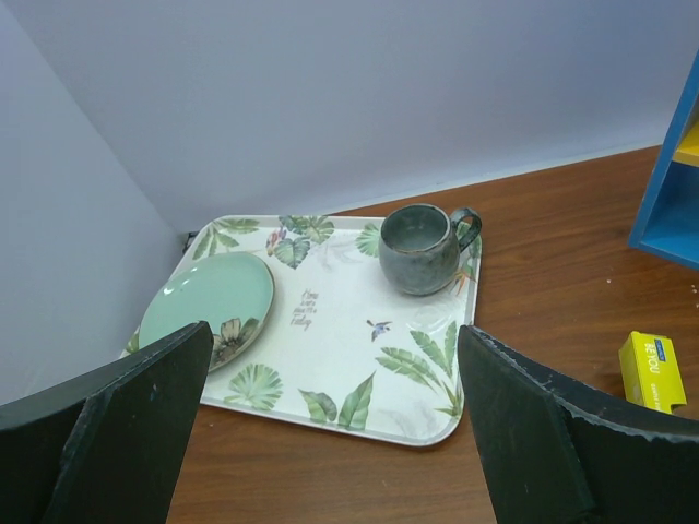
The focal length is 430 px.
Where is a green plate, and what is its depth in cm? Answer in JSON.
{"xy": [226, 289], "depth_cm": 59.9}
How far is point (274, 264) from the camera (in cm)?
62.4
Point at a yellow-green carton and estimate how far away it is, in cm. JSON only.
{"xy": [651, 377], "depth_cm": 34.4}
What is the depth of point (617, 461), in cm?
6.0
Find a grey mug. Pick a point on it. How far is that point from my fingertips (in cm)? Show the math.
Where the fingertips would meet: at (332, 335), depth ≈ 14.8 cm
Grey mug: at (411, 264), depth ≈ 47.4 cm
Ahead = object depth - fingertip depth = 47.4 - 14.8 = 32.6 cm
Right of the fingertips ≈ 6.9 cm
Down from the fingertips ≈ -2.5 cm
Straight-line distance = sqrt(ahead^2 + right^2 + down^2) = sqrt(32.6^2 + 6.9^2 + (-2.5)^2) = 33.4 cm
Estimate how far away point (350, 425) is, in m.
0.45
